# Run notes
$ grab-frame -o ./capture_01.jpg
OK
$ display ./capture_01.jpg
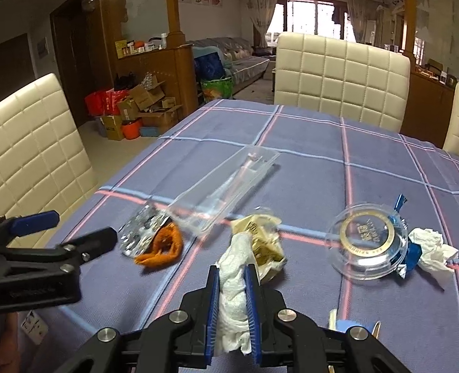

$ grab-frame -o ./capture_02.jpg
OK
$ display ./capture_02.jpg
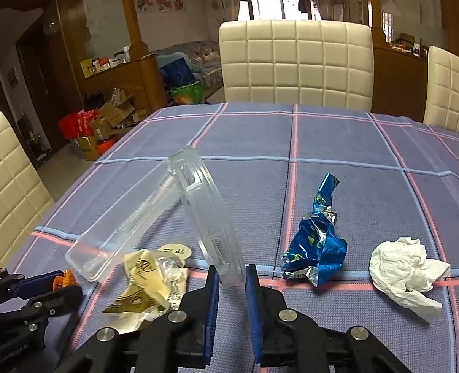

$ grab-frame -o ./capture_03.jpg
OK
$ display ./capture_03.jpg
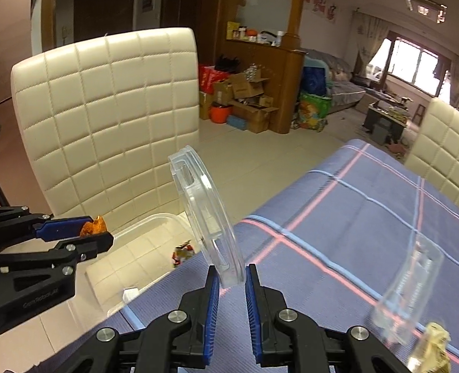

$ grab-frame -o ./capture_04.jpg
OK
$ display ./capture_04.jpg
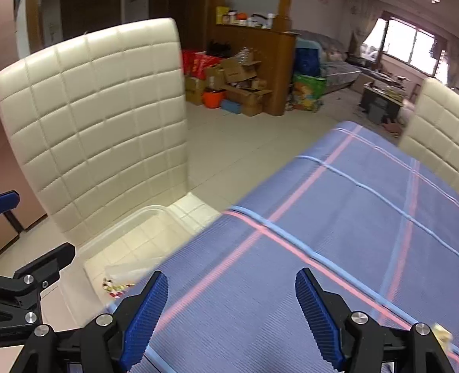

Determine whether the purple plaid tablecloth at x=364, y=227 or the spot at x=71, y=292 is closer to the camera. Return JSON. {"estimate": "purple plaid tablecloth at x=364, y=227"}
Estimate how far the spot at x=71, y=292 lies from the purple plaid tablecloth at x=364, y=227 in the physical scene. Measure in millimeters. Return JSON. {"estimate_mm": 496}
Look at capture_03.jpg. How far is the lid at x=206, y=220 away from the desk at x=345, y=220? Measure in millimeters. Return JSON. {"estimate_mm": 230}
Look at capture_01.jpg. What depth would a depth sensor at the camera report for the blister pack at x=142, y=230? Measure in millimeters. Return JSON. {"estimate_mm": 230}
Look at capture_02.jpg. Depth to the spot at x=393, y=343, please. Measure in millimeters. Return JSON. {"estimate_mm": 104}
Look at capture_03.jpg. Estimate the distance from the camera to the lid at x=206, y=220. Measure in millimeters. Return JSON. {"estimate_mm": 114}
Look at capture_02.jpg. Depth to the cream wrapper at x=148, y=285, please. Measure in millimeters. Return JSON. {"estimate_mm": 141}
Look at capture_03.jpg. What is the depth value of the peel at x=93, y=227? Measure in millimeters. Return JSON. {"estimate_mm": 178}
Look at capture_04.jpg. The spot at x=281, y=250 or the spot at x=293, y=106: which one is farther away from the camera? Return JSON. {"estimate": "spot at x=293, y=106"}
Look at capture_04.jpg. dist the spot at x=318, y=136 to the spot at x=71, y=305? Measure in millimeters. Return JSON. {"estimate_mm": 2202}
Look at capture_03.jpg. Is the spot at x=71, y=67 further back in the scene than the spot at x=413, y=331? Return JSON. {"estimate": true}
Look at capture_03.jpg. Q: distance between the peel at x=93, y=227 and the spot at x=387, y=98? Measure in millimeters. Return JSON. {"estimate_mm": 5322}
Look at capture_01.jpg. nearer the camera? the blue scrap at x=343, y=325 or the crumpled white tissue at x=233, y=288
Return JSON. {"estimate": "crumpled white tissue"}
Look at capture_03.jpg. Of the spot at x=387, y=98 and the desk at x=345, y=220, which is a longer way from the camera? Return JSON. {"estimate": "spot at x=387, y=98"}
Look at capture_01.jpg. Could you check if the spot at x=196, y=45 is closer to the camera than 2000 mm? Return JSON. {"estimate": false}
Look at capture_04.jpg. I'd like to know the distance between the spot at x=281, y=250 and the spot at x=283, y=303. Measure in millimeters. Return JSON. {"estimate_mm": 58}
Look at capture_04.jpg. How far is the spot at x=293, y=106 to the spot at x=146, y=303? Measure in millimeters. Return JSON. {"estimate_mm": 2694}
